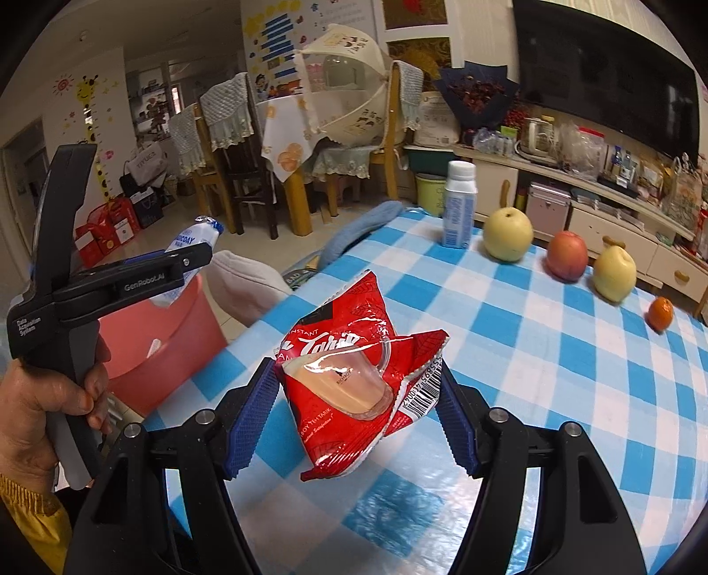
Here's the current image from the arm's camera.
> How far is the crumpled red Teh Tarik packet seen at (354, 375) from where the picture was taken? Tell me briefly.
Roughly 0.101 m.
> The crumpled red Teh Tarik packet seen at (354, 375) from the yellow pear seen at (507, 234), distance? Answer in a sentence.
That's roughly 0.347 m.
> How much more distant from the viewpoint is the grey cushion seen at (248, 283) than the spot at pixel (435, 443)? Answer in a sentence.
The gap is 0.201 m.
> camera to the spot at pixel (432, 132) distance pls
Tell me briefly.
1.293 m.
> Looking at this photo, what's the depth of the yellow pear seen at (507, 234)? Tell me briefly.
0.344 m.
> The blue checked tablecloth seen at (553, 375) from the grey cushion seen at (248, 283), distance? Tell me briefly.
Roughly 0.416 m.
> Could you estimate how far the red apple seen at (568, 256) is from the camera? Answer in a sentence.
That's 0.300 m.
